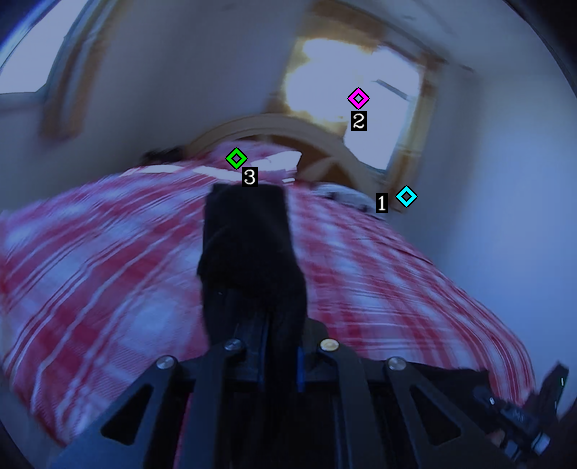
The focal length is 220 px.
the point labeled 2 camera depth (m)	1.6
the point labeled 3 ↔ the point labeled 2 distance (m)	1.3
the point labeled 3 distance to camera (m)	1.3
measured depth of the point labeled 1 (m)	1.8
